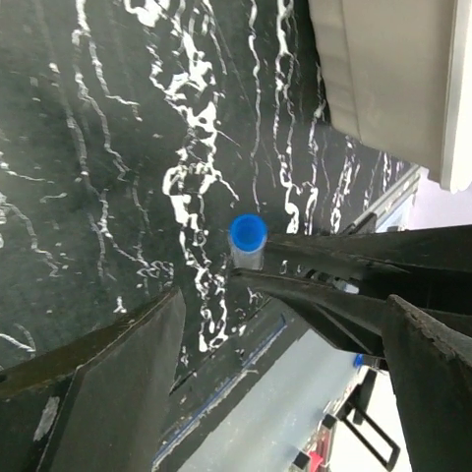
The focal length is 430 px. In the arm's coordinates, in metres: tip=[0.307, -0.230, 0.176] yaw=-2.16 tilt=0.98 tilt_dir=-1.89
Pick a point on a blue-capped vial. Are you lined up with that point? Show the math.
Blue-capped vial: at (248, 228)
Spot straight below the gripper: (32, 168)
Offset right in the image ≈ 0.008 m
Offset up in the image ≈ 0.013 m, after correcting for the viewing angle (in raw pixels, the point is below the landing spot)
Image right, in the arm's axes = (cos(yaw), sin(yaw)) = (cos(-2.16), sin(-2.16)) = (-0.556, -0.831)
Image up, in the arm's axes = (-sin(yaw), cos(yaw)) = (0.831, -0.556)
Move = offset right × image right + offset up × image up = 0.008 × (-0.556, -0.831) + 0.013 × (0.831, -0.556) = (0.006, -0.014) m
Target = tip + move = (0.307, -0.230) + (0.006, -0.014) = (0.313, -0.244) m
Distance to move = √(0.006² + (-0.014)²) = 0.015 m
Lined up (within 0.02 m)? 0.015 < 0.02, so yes
